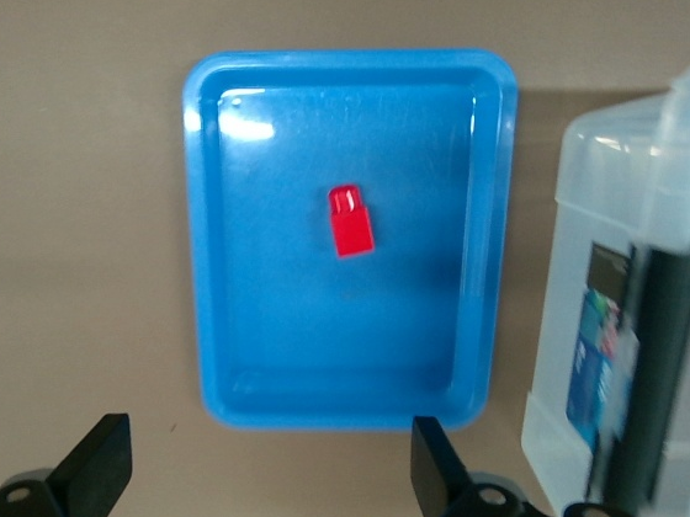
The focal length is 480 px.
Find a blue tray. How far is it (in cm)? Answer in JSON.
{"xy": [317, 339], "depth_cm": 45.4}
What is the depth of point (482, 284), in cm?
41.6
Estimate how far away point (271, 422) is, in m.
0.451
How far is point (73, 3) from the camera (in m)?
0.381
